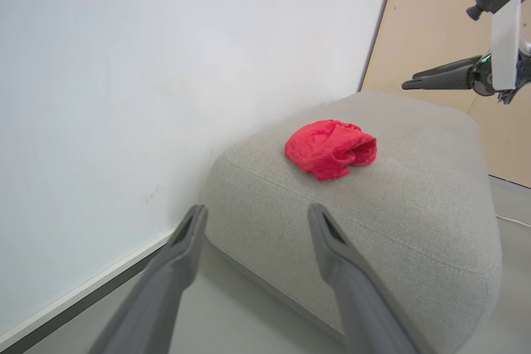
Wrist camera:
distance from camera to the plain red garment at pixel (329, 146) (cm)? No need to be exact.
~42 centimeters
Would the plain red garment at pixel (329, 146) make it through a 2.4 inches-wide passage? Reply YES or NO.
NO
